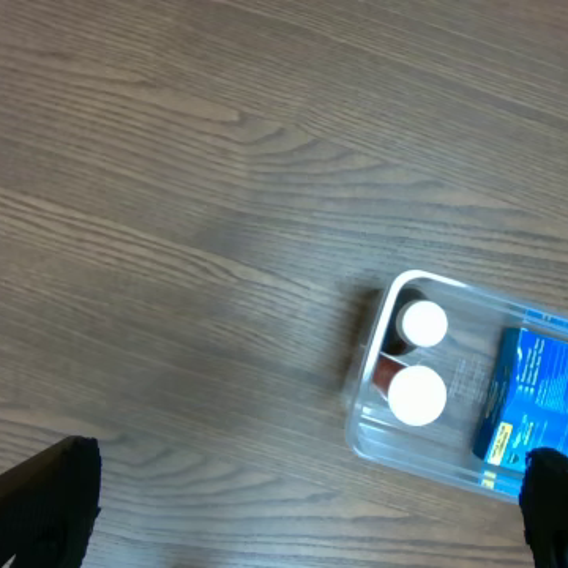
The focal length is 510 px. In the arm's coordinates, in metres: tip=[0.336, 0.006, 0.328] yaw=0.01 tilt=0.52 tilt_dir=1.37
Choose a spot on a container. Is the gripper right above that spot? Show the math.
Container: pixel (428, 450)
Spot straight below the gripper: (260, 347)
Error right in the image ≈ 0.144 m
Error up in the image ≈ -0.088 m
Image right, in the arm's axes = (cos(yaw), sin(yaw)) = (cos(0.01), sin(0.01)) = (1.000, 0.010)
Image up, in the arm's axes = (-sin(yaw), cos(yaw)) = (-0.010, 1.000)
Move = error right × image right + error up × image up = 0.144 × (1.000, 0.010) + (-0.088) × (-0.010, 1.000) = (0.145, -0.087) m
Goal = tip + move = (0.336, 0.006) + (0.145, -0.087) = (0.481, -0.081) m
Length of the move = √(0.145² + (-0.087)²) = 0.169 m
Lined up (within 0.02 m)? 0.169 ≥ 0.02, so no
